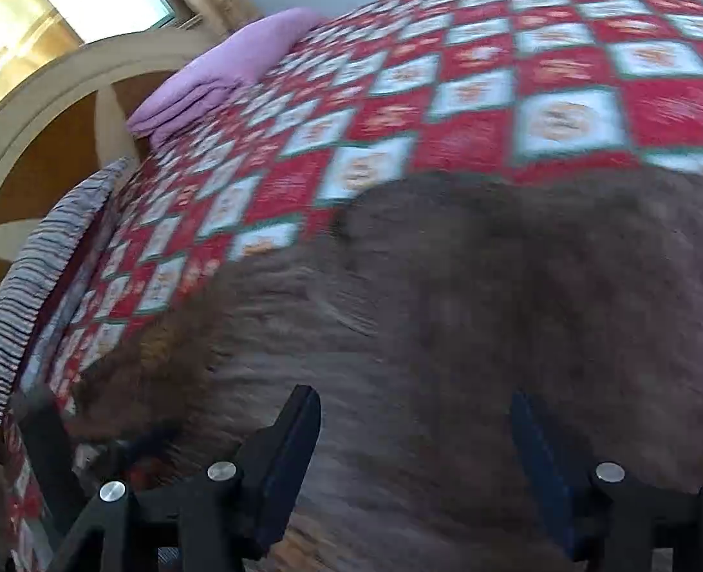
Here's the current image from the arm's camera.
**What's the as-the-crow-flies distance from the point at <683, 339> to the point at <349, 471>?
(a) 3.6 inches (b) 14.8 inches (c) 7.3 inches**
(c) 7.3 inches

**Which object lies further away from the lens, the point at <314, 200> or the point at <683, 339>?
(a) the point at <314, 200> (b) the point at <683, 339>**
(a) the point at <314, 200>

**Could you estimate how far the point at <587, 25> is from the camera?
(a) 6.8 inches (b) 13.6 inches**
(b) 13.6 inches

**How far away does the point at <349, 471> sit from the point where this was shot?
(a) 8.0 inches (b) 12.8 inches**
(a) 8.0 inches

**The point at <626, 21> and the point at <98, 343>: distance?
(a) 67.6 inches (b) 16.5 inches (c) 33.3 inches**
(c) 33.3 inches

**What's the distance from my viewpoint to the point at <98, 343>?
(a) 28.7 inches (b) 20.2 inches**
(b) 20.2 inches

**Depth reading at the point at <626, 21>?
(a) 5.9 inches (b) 12.4 inches (c) 1.3 inches (d) 2.8 inches**
(b) 12.4 inches

**Quick one: depth of the point at <111, 413>?
(a) 14.8 inches (b) 32.8 inches (c) 22.0 inches**
(a) 14.8 inches

